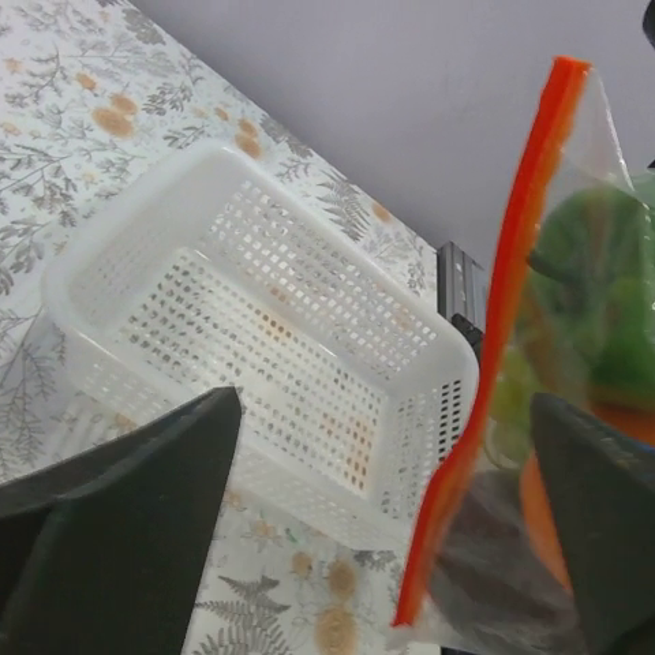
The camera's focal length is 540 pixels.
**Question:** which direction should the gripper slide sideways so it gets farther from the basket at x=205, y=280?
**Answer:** Right

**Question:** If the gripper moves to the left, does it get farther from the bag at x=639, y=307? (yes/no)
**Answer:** Yes

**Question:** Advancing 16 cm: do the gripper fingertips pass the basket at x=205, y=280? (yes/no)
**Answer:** No

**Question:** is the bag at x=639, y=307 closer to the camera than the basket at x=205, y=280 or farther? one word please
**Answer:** Closer

